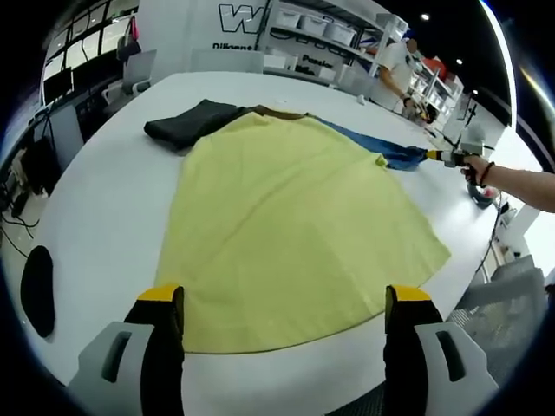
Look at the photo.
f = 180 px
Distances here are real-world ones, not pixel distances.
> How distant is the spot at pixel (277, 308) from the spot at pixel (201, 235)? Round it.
approximately 9 cm
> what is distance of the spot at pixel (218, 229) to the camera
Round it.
approximately 15 cm
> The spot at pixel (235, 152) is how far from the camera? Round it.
approximately 24 cm
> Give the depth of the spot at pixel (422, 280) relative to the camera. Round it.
approximately 16 cm
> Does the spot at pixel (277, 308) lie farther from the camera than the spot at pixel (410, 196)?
no
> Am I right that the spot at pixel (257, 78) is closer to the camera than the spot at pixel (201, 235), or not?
no
